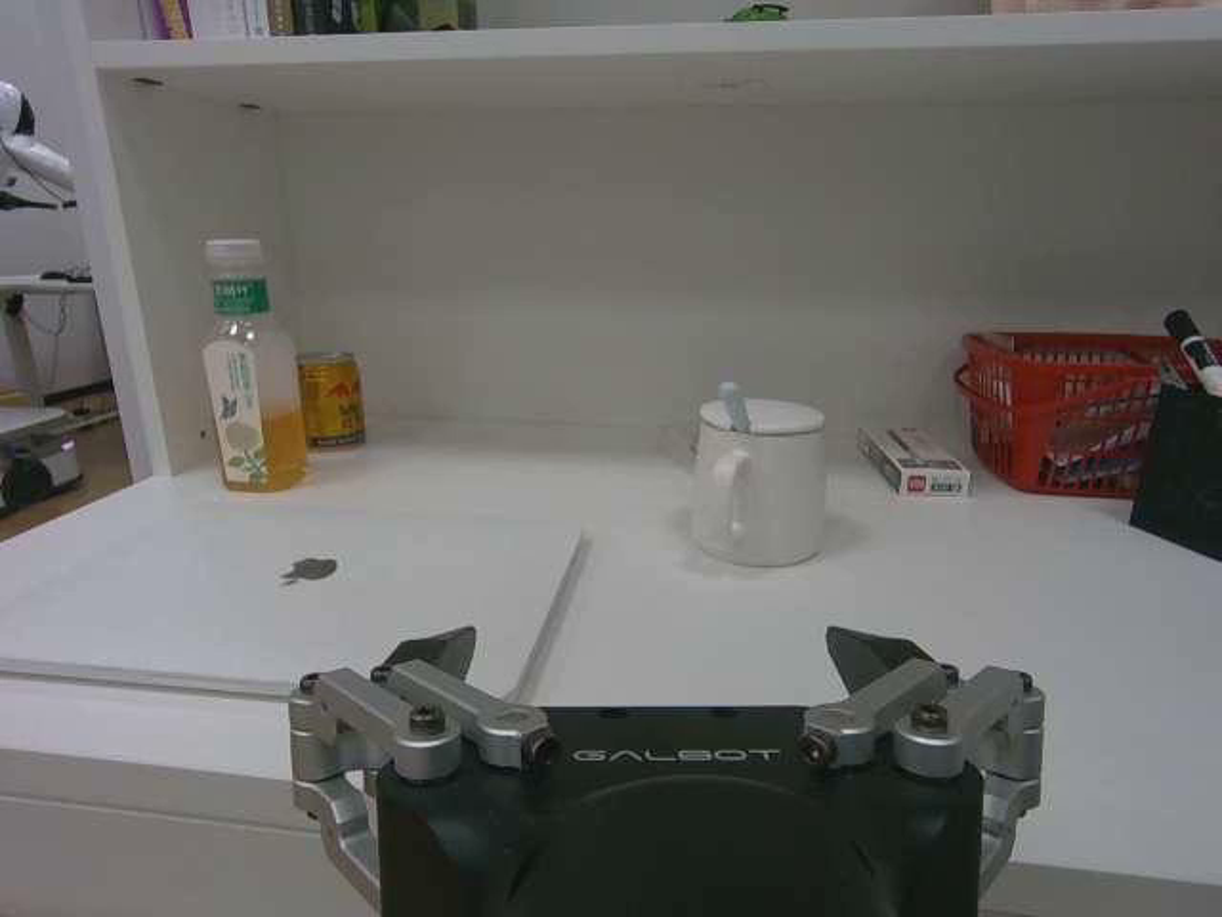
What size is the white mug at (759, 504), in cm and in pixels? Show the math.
Physical size ≈ 11.1 cm
Endpoints: (759, 400), (759, 564)
Size in pixels = 564 − 400 = 164 px
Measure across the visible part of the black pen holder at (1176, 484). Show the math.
Physical size ≈ 11.0 cm
Endpoints: (1176, 388), (1176, 543)
Size in pixels = 543 − 388 = 155 px
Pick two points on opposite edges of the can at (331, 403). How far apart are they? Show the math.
Physical size ≈ 9.1 cm
Endpoints: (327, 351), (336, 446)
Size in pixels = √((336 − 327)² + (446 − 351)²) = 95 px
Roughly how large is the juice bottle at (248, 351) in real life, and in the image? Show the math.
Physical size ≈ 20.1 cm
Endpoints: (236, 239), (264, 492)
Size in pixels = √((264 − 236)² + (492 − 239)²) = 255 px
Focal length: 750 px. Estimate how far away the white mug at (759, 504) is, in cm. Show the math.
Distance = focal length × physical size ÷ size in pixels = 750 × 11.1 ÷ 164 = 50.8 cm
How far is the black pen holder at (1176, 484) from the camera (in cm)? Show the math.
Distance = focal length × physical size ÷ size in pixels = 750 × 11.0 ÷ 155 = 53.2 cm
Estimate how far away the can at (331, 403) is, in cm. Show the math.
Distance = focal length × physical size ÷ size in pixels = 750 × 9.1 ÷ 95 = 71.8 cm
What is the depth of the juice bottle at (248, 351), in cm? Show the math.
Distance = focal length × physical size ÷ size in pixels = 750 × 20.1 ÷ 255 = 59.1 cm
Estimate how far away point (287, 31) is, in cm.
58.0
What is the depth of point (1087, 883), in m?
0.266
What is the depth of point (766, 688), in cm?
36.6
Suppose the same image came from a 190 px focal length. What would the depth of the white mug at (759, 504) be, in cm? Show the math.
Distance = focal length × physical size ÷ size in pixels = 190 × 11.1 ÷ 164 = 12.9 cm
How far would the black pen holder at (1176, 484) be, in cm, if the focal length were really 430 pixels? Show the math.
Distance = focal length × physical size ÷ size in pixels = 430 × 11.0 ÷ 155 = 30.5 cm
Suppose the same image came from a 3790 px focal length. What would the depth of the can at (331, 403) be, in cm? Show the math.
Distance = focal length × physical size ÷ size in pixels = 3790 × 9.1 ÷ 95 = 363.0 cm
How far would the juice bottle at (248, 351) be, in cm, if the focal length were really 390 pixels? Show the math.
Distance = focal length × physical size ÷ size in pixels = 390 × 20.1 ÷ 255 = 30.7 cm
